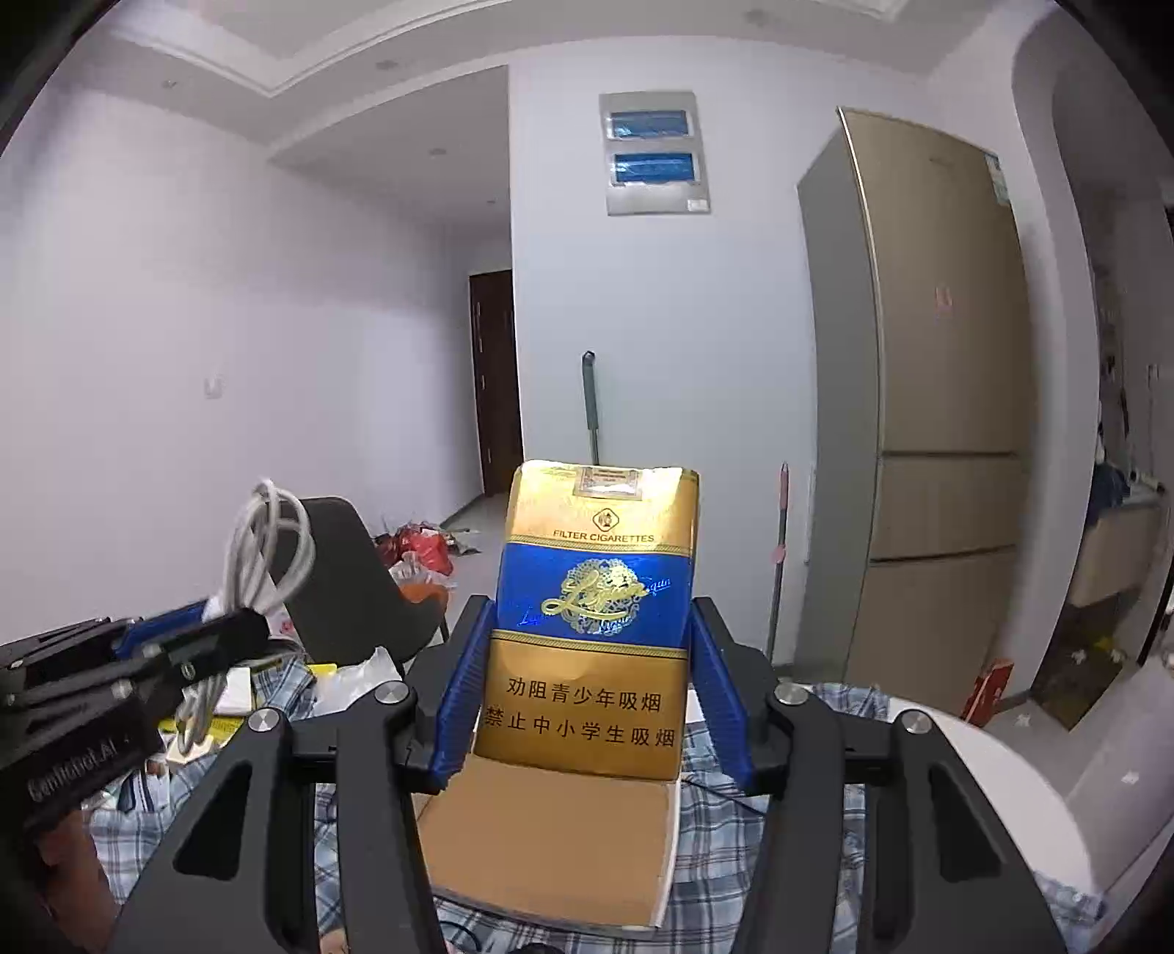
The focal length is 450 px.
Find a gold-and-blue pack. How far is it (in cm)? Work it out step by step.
Position in the image: (588, 647)
Opposite edges: (496, 607), (685, 626)
Apparent size = √((685 - 496)² + (626 - 607)²) = 190 px
Actual size ≈ 4.7 cm
Distance = focal length · actual size / apparent size = 450 · 4.7 / 190 = 11.1 cm
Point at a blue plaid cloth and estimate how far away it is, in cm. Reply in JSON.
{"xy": [723, 823], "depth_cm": 31.8}
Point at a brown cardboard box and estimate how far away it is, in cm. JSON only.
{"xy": [560, 849], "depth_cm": 30.3}
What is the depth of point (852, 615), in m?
0.971
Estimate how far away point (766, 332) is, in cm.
123.8
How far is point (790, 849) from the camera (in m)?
0.040
